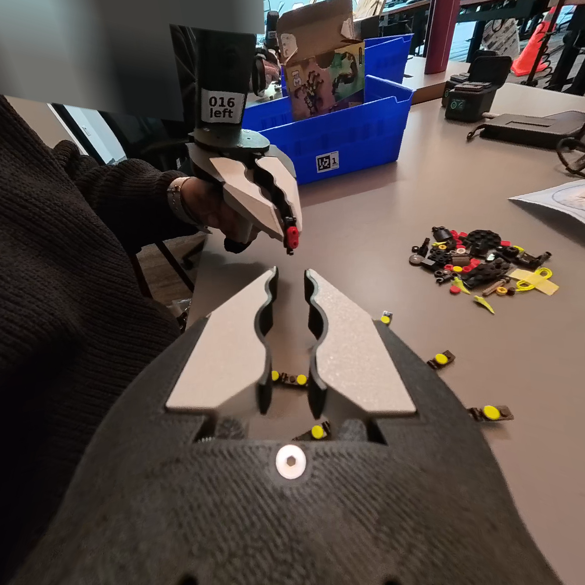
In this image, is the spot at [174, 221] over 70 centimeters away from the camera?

No

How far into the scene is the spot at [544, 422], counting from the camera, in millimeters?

Somewhere near 162 millimeters.

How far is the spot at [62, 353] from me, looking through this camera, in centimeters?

17.6 centimeters.

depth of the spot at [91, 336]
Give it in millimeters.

Its depth is about 204 millimeters.

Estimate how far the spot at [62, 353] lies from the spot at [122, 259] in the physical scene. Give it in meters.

My estimate is 0.111 meters.

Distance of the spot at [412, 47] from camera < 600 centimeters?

Yes

